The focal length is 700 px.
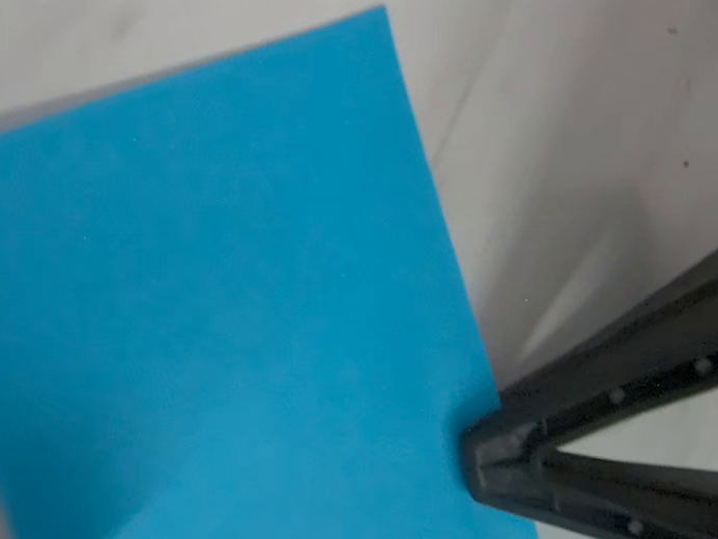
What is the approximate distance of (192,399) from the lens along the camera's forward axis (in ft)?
0.397

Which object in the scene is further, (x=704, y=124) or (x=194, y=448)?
(x=704, y=124)

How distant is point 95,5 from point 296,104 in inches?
1.55

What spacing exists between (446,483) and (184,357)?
0.219 feet

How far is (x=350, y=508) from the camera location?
0.143 metres

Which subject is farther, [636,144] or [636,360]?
[636,144]

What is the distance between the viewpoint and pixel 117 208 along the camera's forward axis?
11.0 cm

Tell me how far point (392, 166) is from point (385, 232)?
12 millimetres

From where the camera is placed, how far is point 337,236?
0.446 ft

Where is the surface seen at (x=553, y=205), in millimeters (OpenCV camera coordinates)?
(42, -14, 171)

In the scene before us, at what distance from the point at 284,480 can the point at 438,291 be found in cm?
4.9

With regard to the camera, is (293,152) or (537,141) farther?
(537,141)

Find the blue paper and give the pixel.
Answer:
(217, 342)

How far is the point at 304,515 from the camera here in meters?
0.137

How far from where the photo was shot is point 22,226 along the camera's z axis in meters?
0.101

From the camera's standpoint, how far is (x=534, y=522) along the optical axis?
17.0cm

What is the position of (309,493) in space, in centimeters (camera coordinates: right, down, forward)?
(-1.1, 4.1, 13.7)

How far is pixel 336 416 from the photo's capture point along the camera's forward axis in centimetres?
13.9
